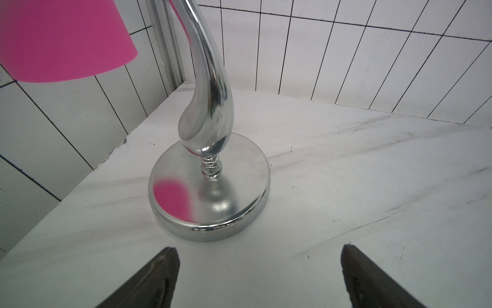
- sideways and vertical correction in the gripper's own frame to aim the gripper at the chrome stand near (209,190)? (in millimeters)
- 47 millimeters to the left, 33 millimeters down
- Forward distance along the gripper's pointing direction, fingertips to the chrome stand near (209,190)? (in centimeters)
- 9.2 centimeters
